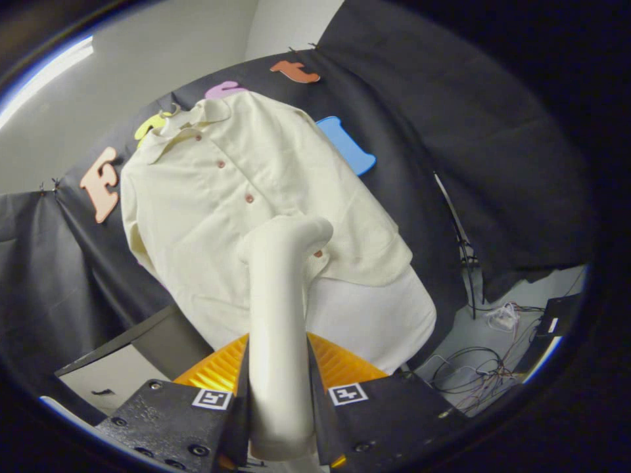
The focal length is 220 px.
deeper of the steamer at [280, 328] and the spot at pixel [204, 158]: the spot at pixel [204, 158]
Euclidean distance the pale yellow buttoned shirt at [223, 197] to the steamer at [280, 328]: 31.2 centimetres
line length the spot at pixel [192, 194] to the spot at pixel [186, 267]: 15.1 centimetres
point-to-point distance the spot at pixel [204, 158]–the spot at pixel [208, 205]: 11.4 centimetres
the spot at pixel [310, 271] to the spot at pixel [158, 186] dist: 34.4 centimetres
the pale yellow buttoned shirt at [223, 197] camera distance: 34.3 centimetres
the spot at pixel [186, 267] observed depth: 31.2 centimetres
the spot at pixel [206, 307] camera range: 30.3 centimetres
